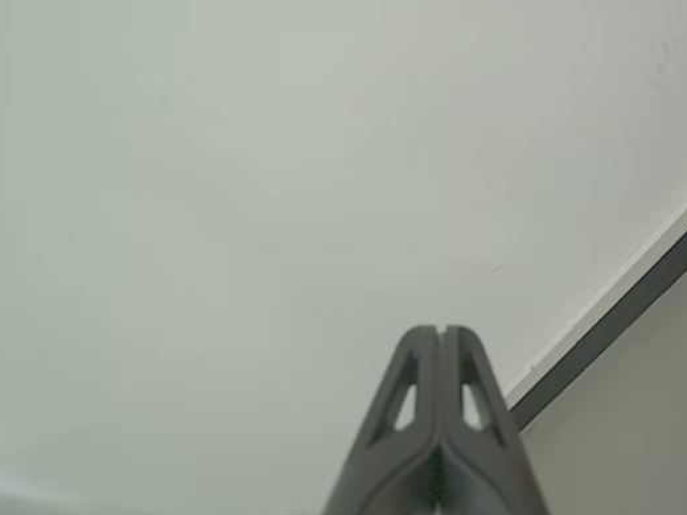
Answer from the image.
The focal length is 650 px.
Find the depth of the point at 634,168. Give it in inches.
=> 27.3
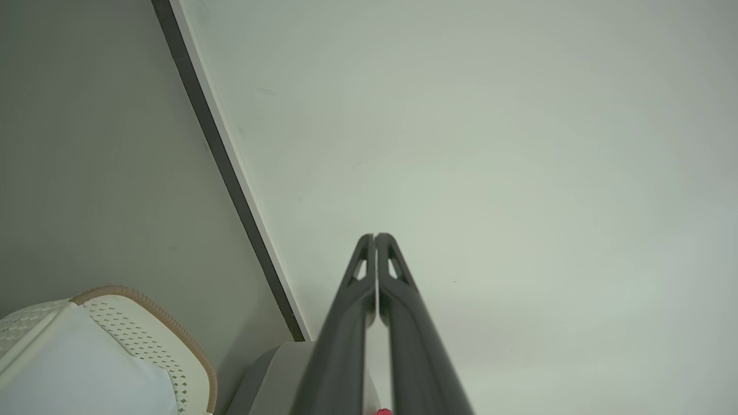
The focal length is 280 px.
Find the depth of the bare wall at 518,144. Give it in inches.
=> 25.9
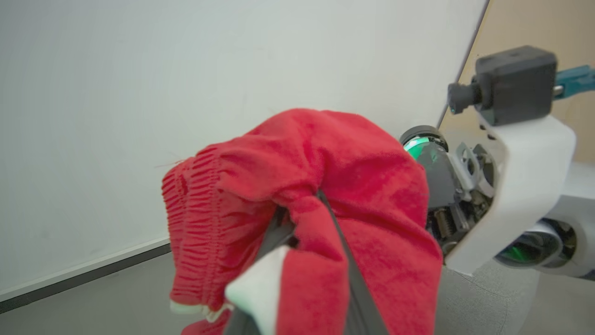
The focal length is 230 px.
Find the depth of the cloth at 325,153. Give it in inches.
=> 3.4
